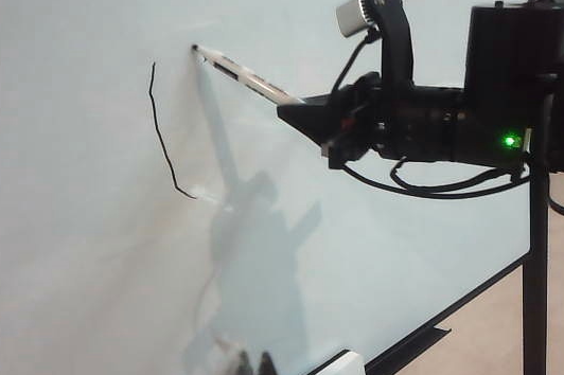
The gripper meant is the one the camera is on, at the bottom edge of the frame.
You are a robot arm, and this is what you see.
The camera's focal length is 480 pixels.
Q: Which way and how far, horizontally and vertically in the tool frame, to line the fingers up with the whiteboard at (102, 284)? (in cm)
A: left 17.7 cm / down 22.7 cm
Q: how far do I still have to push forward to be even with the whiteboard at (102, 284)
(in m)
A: ~0.280 m
